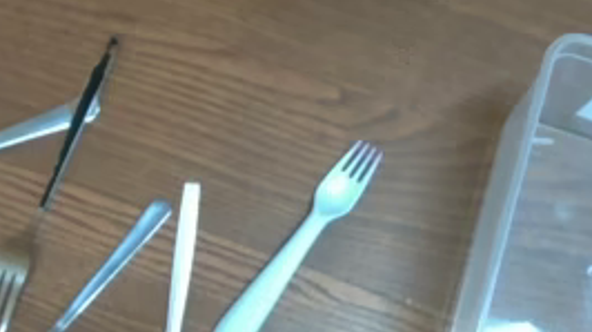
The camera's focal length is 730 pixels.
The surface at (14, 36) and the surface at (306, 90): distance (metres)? 0.196 m.
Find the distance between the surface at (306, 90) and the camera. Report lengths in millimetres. 488 mm.
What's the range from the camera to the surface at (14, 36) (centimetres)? 48.4 cm.
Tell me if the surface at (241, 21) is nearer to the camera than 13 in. No.
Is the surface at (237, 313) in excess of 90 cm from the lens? No.
